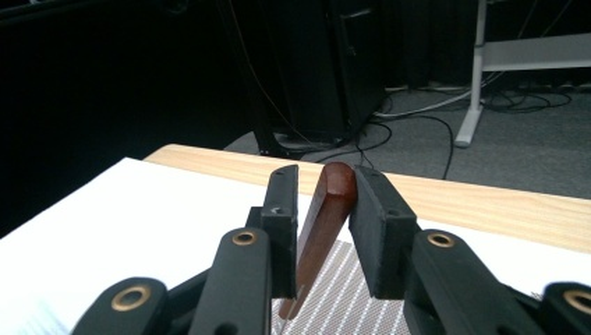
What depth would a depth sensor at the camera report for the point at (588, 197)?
~3.6 feet
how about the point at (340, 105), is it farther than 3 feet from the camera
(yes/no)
Yes
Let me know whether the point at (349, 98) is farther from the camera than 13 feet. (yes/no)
No
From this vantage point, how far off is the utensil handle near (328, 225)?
~0.3 feet
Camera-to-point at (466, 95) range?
~6.1 feet
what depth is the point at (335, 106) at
~5.2 feet
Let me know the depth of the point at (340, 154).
~5.7 feet
